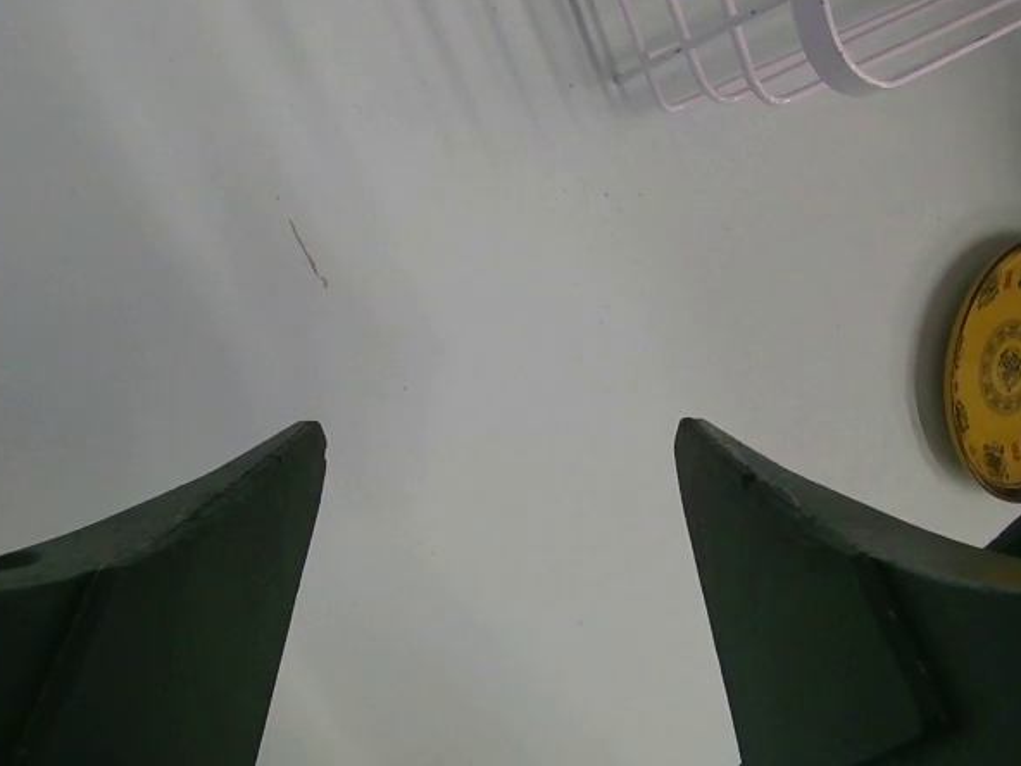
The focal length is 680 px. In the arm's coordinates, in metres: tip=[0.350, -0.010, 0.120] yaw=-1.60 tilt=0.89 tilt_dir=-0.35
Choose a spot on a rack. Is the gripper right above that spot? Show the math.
Rack: pixel (773, 19)
Where the gripper would land: (404, 370)
Gap right in the image ≈ 0.170 m
Gap up in the image ≈ 0.147 m
Image right, in the arm's axes = (cos(yaw), sin(yaw)) = (cos(-1.60), sin(-1.60)) = (-0.029, -1.000)
Image up, in the arm's axes = (-sin(yaw), cos(yaw)) = (1.000, -0.029)
Move = gap right × image right + gap up × image up = 0.170 × (-0.029, -1.000) + 0.147 × (1.000, -0.029) = (0.142, -0.174) m
Target = tip + move = (0.350, -0.010) + (0.142, -0.174) = (0.492, -0.184) m
Distance to move = √(0.142² + (-0.174)²) = 0.225 m
Lined up (within 0.02 m)? 0.225 ≥ 0.02, so no
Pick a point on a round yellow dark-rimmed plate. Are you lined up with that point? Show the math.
Round yellow dark-rimmed plate: pixel (1001, 347)
Where the gripper would land: (404, 370)
Gap right in the image ≈ 0.339 m
Gap up in the image ≈ -0.005 m, ignoring height (the point only appears above the landing spot because of the viewpoint)
Image right, in the arm's axes = (cos(yaw), sin(yaw)) = (cos(-1.60), sin(-1.60)) = (-0.029, -1.000)
Image up, in the arm's axes = (-sin(yaw), cos(yaw)) = (1.000, -0.029)
Move = gap right × image right + gap up × image up = 0.339 × (-0.029, -1.000) + (-0.005) × (1.000, -0.029) = (-0.015, -0.339) m
Target = tip + move = (0.350, -0.010) + (-0.015, -0.339) = (0.335, -0.349) m
Distance to move = √((-0.015)² + (-0.339)²) = 0.339 m
Lined up (within 0.02 m)? 0.339 ≥ 0.02, so no
